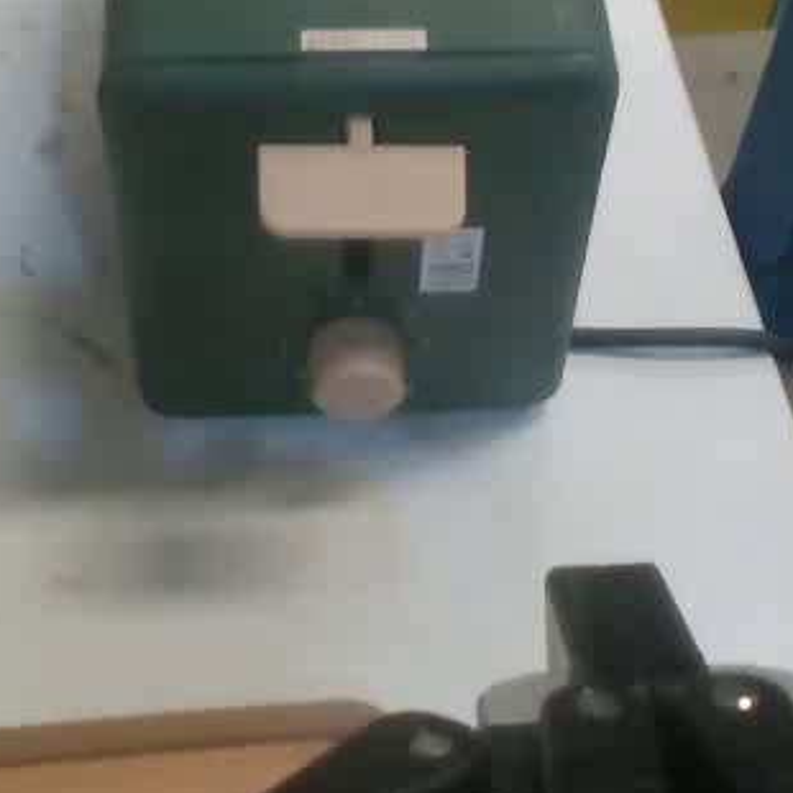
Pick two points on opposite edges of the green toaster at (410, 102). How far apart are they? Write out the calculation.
Actual size ≈ 12.3 cm
Edges: (101, 102), (615, 102)
Size in pixels = 615 - 101 = 514 px
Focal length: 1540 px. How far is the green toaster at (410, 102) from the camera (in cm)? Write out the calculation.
Distance = focal length * actual size / size in pixels = 1540 * 12.3 / 514 = 36.9 cm
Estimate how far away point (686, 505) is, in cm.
47.4
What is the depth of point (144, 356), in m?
0.46
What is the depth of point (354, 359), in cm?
43.0
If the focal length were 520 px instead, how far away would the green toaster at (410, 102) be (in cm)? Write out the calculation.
Distance = focal length * actual size / size in pixels = 520 * 12.3 / 514 = 12.4 cm
